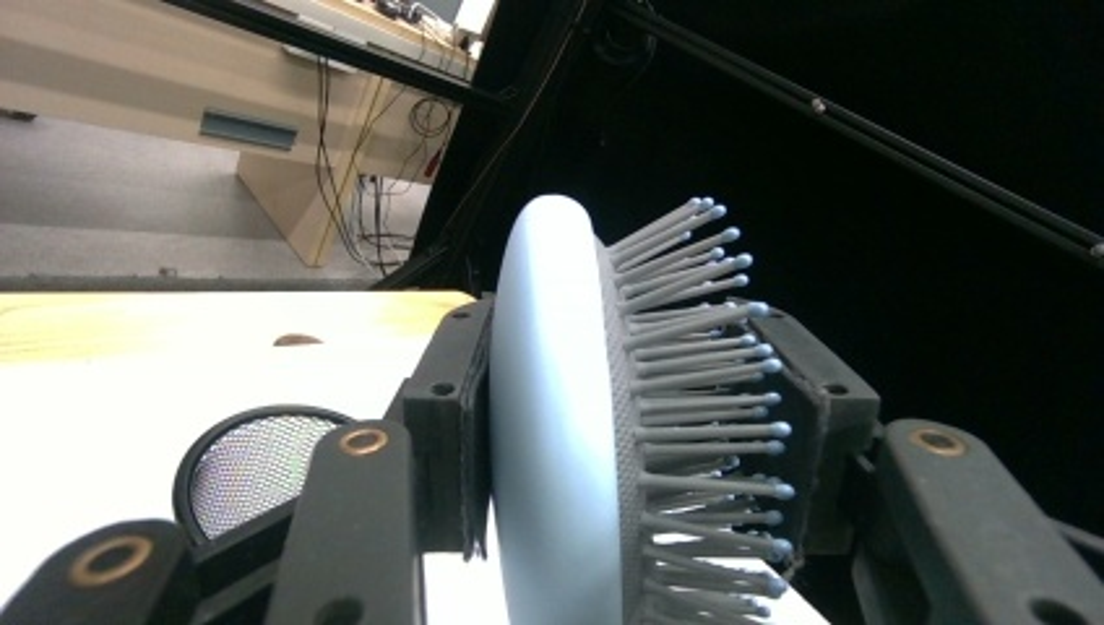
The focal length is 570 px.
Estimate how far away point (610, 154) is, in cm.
145.0
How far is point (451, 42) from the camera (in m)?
1.56
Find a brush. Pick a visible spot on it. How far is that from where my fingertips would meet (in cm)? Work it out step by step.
Where the fingertips would meet: pixel (601, 350), depth ≈ 11.4 cm
Brush: pixel (634, 430), depth ≈ 8.0 cm
Forward = object depth - fingertip depth = 8.0 - 11.4 = -3.4 cm
Right of the fingertips ≈ 0.2 cm
Down from the fingertips ≈ 0.9 cm
Straight-line distance = sqrt(forward^2 + right^2 + down^2) = sqrt((-3.4)^2 + 0.2^2 + 0.9^2) = 3.5 cm
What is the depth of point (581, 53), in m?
1.36
